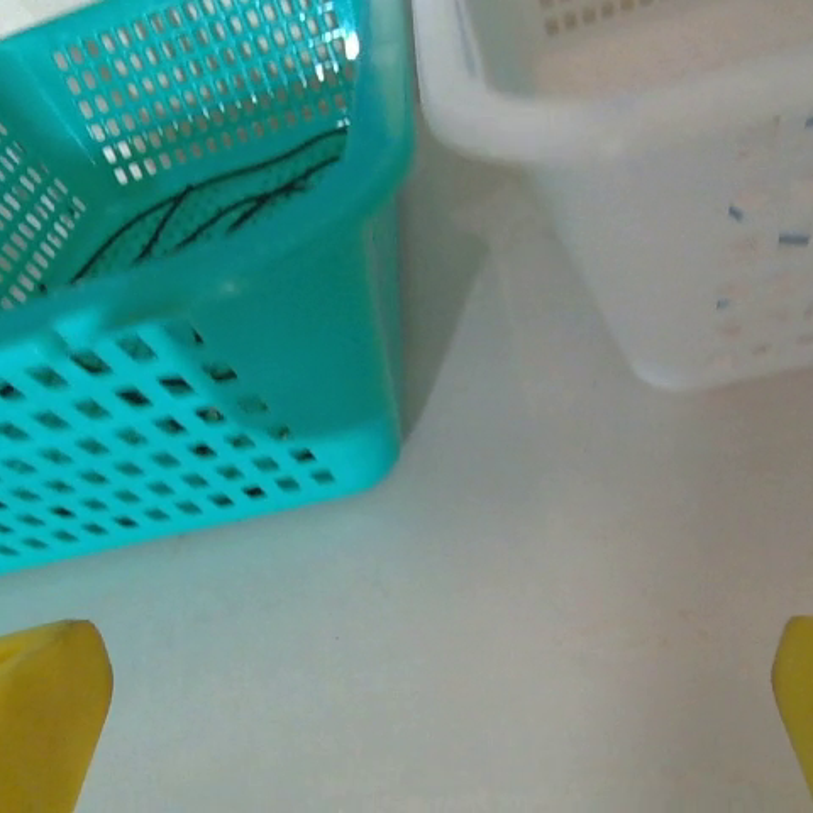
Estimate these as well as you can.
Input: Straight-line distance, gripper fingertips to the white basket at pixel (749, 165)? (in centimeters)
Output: ~9.2 cm
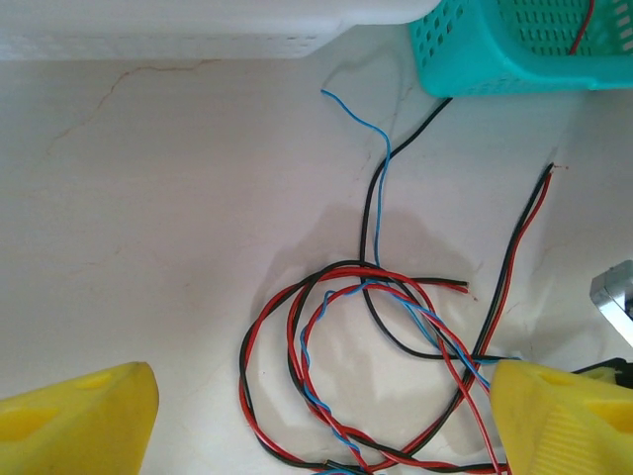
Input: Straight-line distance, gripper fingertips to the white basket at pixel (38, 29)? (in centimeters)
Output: ~14.4 cm
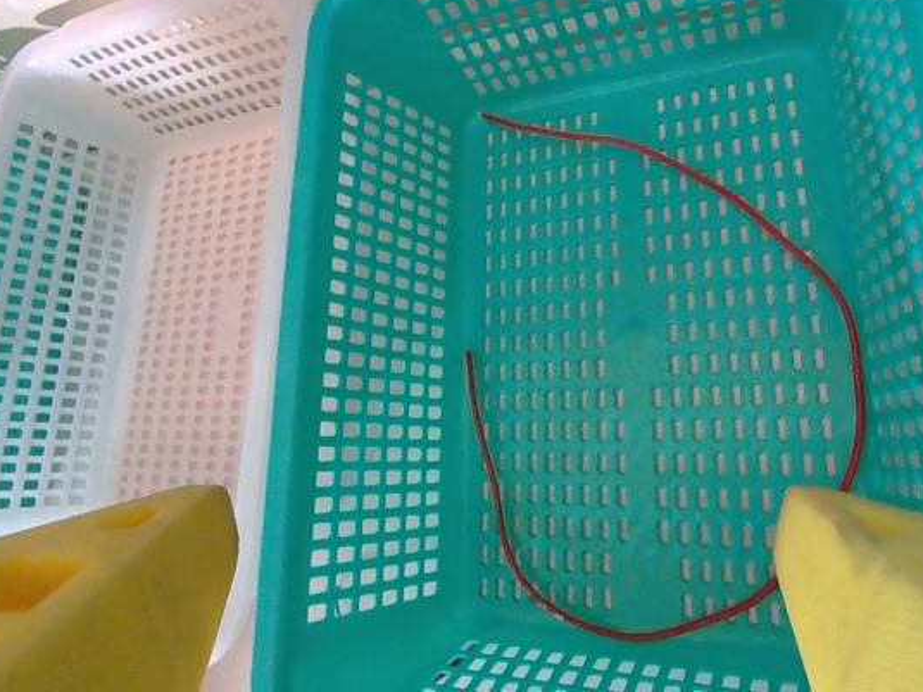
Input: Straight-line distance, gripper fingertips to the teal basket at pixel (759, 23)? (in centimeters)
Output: ~30.5 cm
